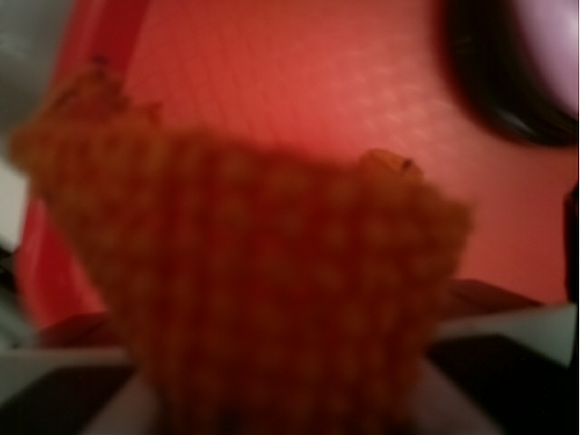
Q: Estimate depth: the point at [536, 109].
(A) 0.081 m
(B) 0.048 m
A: A
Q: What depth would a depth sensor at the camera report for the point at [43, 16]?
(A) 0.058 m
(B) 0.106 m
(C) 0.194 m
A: B
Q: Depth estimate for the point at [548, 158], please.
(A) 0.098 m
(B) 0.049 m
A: A
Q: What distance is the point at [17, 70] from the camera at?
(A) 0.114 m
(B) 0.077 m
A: A
